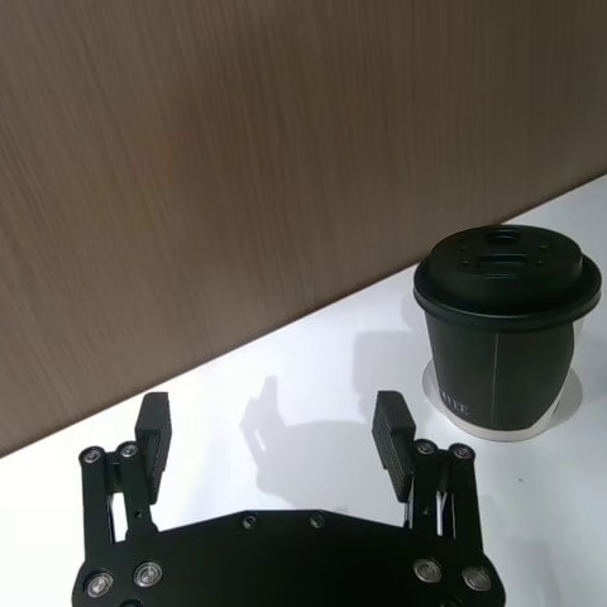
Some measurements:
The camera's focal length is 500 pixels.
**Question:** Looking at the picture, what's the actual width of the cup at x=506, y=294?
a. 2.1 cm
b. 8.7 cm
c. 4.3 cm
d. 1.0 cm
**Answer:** b

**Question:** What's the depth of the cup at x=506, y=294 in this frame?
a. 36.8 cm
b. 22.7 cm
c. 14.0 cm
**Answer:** b

